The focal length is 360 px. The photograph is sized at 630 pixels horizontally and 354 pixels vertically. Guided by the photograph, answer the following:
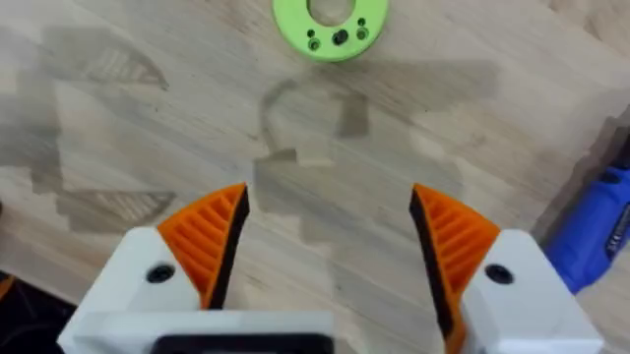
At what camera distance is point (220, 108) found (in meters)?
0.305

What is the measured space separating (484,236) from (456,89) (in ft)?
0.566

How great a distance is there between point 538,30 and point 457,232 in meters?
0.215

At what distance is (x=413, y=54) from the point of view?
0.290 metres

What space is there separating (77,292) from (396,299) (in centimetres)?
31.1

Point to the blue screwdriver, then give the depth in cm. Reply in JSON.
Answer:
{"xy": [596, 231], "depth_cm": 28.6}

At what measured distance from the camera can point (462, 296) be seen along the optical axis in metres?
0.130

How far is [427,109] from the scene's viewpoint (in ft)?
0.989

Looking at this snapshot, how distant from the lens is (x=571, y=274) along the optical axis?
29.6 centimetres

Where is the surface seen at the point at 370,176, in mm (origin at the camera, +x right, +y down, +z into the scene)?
(45, 4, 317)

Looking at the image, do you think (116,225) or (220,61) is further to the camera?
(116,225)

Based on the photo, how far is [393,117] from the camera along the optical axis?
30.4cm

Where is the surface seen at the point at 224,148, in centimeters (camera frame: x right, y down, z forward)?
(-8.2, -2.0, 31.3)

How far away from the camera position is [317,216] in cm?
32.7

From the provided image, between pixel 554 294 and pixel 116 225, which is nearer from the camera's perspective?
pixel 554 294

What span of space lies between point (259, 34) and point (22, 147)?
233 millimetres

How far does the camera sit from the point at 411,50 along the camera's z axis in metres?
0.290

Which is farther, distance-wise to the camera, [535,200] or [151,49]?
[535,200]
